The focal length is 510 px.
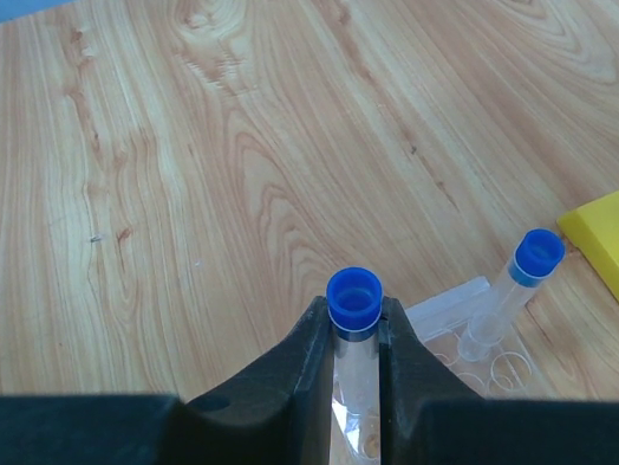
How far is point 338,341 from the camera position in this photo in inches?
4.84

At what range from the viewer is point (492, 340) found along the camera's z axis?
0.192 m

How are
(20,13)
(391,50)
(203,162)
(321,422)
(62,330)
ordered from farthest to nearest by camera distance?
(20,13) → (391,50) → (203,162) → (62,330) → (321,422)

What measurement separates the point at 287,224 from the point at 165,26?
18.8 centimetres

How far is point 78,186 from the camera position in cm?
30.4

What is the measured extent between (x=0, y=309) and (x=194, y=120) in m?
0.142

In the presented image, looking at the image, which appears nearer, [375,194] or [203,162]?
[375,194]

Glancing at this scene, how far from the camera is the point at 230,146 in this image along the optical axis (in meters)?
0.301

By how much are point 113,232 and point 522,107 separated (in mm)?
236

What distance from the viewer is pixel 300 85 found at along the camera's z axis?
0.317 m

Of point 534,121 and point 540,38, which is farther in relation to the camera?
point 540,38

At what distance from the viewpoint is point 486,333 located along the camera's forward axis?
19.0 centimetres

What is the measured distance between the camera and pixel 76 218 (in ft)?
0.961

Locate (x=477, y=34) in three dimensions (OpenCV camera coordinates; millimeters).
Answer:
(108, -126, 315)

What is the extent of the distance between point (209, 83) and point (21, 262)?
0.479 feet

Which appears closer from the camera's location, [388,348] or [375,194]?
[388,348]

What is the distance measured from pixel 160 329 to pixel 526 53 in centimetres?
26.1

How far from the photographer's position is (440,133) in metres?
0.281

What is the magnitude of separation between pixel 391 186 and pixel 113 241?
14.8 centimetres

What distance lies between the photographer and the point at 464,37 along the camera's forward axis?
316 millimetres

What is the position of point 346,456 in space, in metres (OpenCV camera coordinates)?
(0.015, 0.091, 0.204)

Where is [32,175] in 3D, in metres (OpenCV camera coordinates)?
(-0.156, -0.032, 0.314)

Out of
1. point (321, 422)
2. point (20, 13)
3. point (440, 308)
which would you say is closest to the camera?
point (321, 422)
